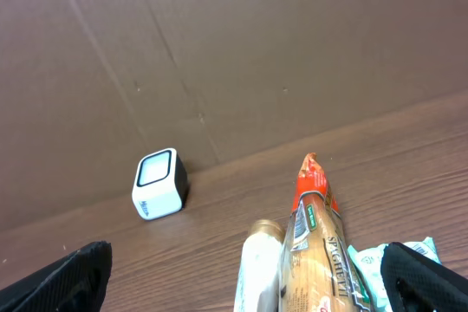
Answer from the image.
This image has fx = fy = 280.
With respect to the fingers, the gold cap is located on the right.
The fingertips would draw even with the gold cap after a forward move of 19.9 cm.
